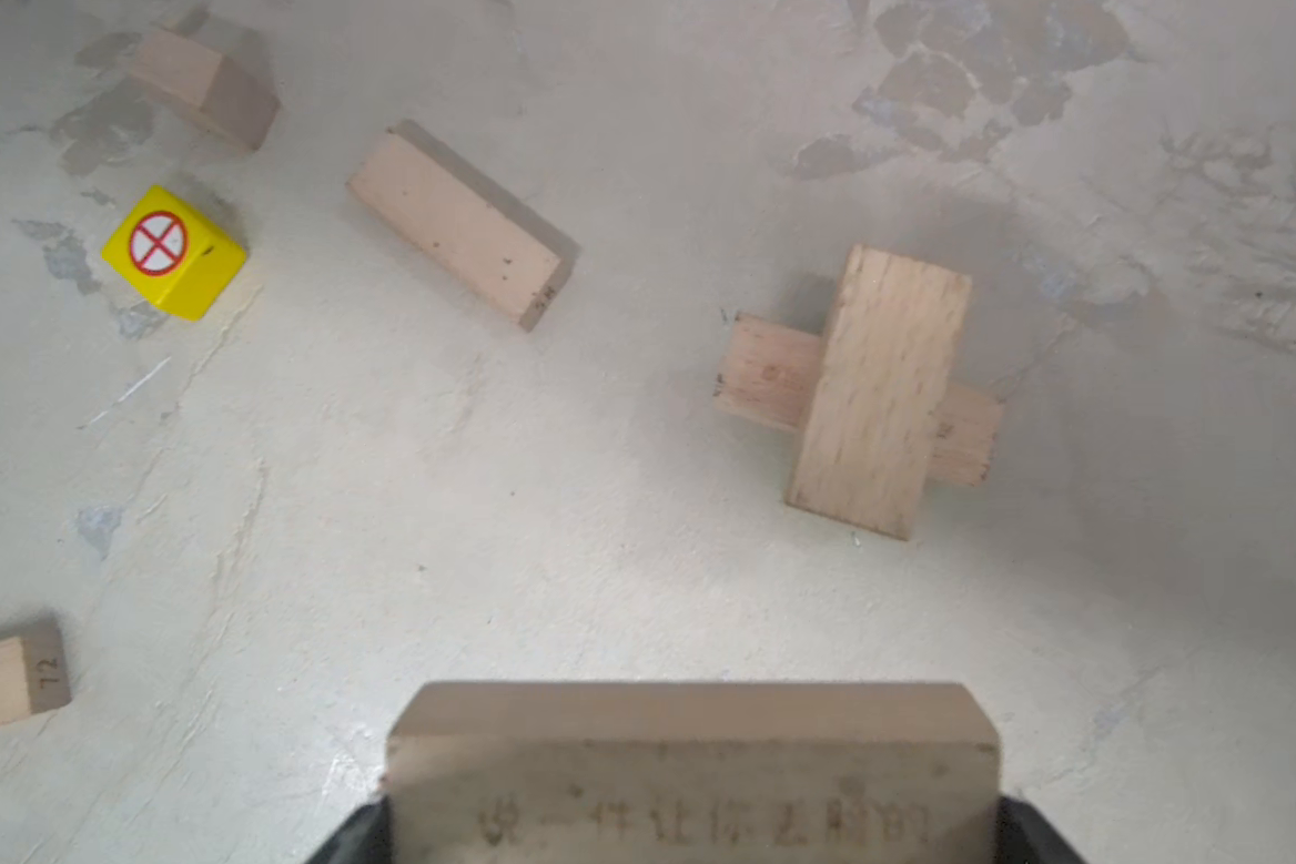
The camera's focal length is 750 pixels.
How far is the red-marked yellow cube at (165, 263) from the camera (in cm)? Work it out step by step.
Actual size ≈ 3.1 cm
Opposite edges: (141, 294), (204, 217)
Size in pixels = sqrt((204 - 141)^2 + (294 - 217)^2) = 99 px
Distance from the camera = focal length * actual size / size in pixels = 750 * 3.1 / 99 = 23.5 cm
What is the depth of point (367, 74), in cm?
26.9
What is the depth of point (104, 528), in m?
0.26
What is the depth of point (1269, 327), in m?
0.24
